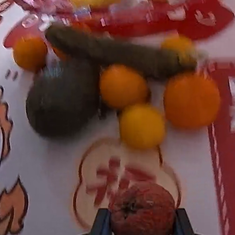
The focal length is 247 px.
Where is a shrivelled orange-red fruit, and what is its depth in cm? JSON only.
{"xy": [142, 215], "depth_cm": 10.4}
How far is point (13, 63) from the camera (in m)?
0.263
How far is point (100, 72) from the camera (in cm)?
19.9
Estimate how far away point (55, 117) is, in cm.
17.1
